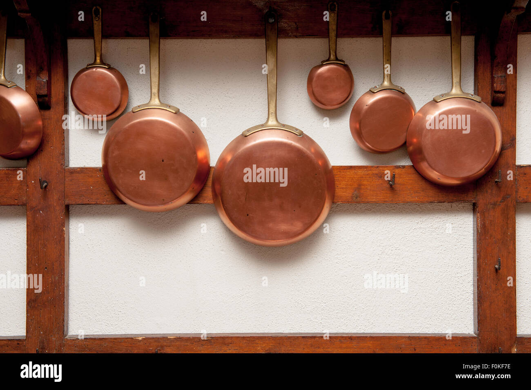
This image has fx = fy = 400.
The estimated length of the horizontal wooden rail at (275, 344) is ninety-two centimetres.
The true width of the vertical wooden post at (49, 206) is eight centimetres.
When the copper pan at (272, 175) is compared to the long brass handle at (271, 79), the one with the greater longest dimension is the copper pan.
